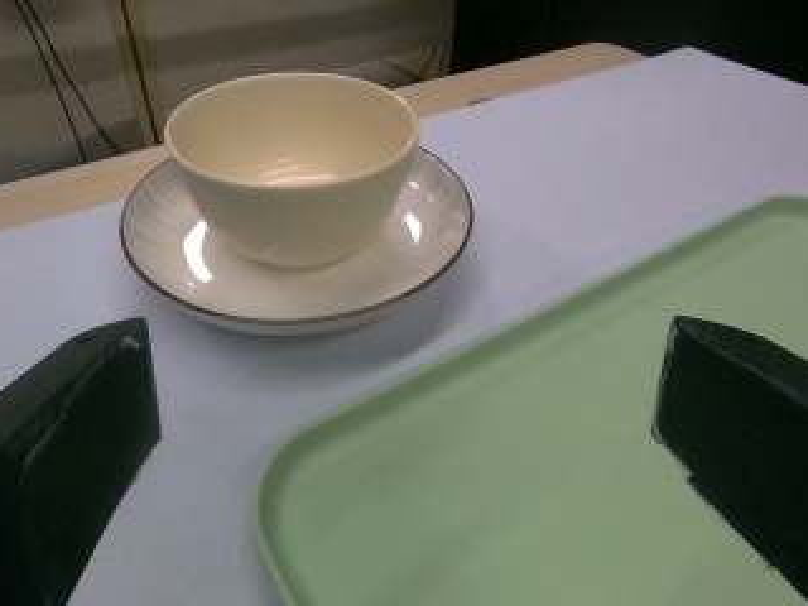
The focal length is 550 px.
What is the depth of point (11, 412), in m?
0.063
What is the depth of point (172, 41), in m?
1.332
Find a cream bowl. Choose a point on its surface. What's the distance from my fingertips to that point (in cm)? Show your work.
Where the fingertips would meet: pixel (395, 339), depth ≈ 11.4 cm
Cream bowl: pixel (291, 145), depth ≈ 32.3 cm
Forward = object depth − fingertip depth = 32.3 − 11.4 = 20.9 cm
Right of the fingertips ≈ -4.3 cm
Down from the fingertips ≈ -10.1 cm
Total distance = √(forward² + right² + down²) = √(20.9² + (-4.3)² + (-10.1)²) = 23.6 cm
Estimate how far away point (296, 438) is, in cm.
20.3
